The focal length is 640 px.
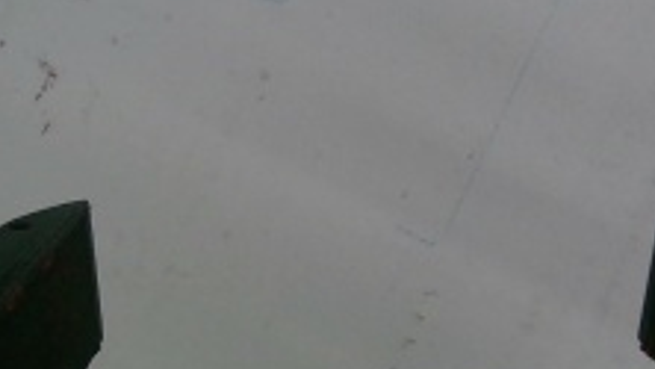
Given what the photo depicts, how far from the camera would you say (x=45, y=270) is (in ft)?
0.259

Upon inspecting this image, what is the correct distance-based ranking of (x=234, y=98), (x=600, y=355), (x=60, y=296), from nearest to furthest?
1. (x=60, y=296)
2. (x=600, y=355)
3. (x=234, y=98)

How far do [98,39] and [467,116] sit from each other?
13.7 cm

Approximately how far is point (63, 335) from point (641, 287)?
18.4 cm

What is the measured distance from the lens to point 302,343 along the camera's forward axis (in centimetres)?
22.0

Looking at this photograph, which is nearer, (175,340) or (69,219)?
(69,219)

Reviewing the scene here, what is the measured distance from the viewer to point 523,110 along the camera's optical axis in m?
0.217

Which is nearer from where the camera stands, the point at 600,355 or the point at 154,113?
the point at 600,355

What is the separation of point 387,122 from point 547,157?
5.4 centimetres

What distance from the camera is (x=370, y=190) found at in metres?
0.221

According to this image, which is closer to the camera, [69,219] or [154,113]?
[69,219]

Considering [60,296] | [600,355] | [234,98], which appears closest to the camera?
[60,296]

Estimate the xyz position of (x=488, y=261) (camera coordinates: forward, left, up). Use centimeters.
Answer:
(21.4, -5.3, -2.6)

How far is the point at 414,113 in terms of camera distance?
0.725ft

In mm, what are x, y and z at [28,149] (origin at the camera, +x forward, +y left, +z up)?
(237, 113, 13)

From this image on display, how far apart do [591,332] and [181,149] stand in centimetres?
15.2

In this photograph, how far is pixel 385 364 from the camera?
8.50 inches

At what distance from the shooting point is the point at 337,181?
0.222 metres

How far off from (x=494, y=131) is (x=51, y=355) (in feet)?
0.553

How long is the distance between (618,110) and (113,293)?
0.607ft

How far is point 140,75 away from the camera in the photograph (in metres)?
0.234

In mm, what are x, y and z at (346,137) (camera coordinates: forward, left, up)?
(223, -6, 16)

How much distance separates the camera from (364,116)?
0.223 m
